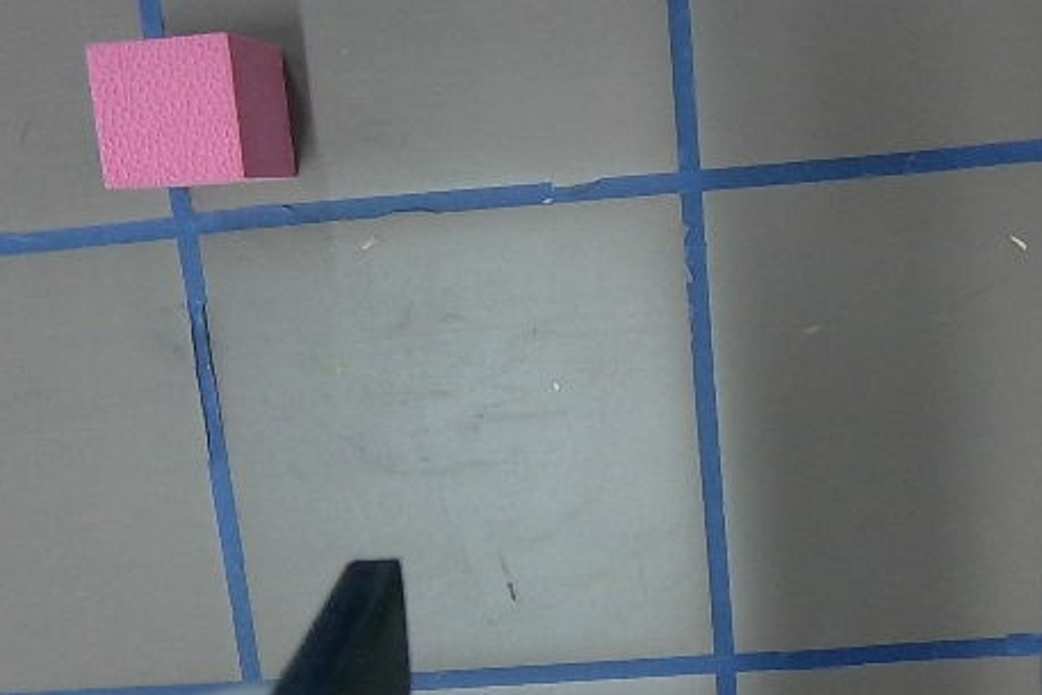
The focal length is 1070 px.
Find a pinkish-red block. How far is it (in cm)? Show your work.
Location: (190, 108)
Endpoints: (97, 119), (286, 101)
Apparent size = sqrt((286 - 97)^2 + (119 - 101)^2) = 190 px
Real size ≈ 7.7 cm
Distance from the camera = focal length * real size / apparent size = 1070 * 7.7 / 190 = 43.4 cm
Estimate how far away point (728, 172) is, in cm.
48.8
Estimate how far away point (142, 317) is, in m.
0.513
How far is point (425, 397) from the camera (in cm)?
51.3
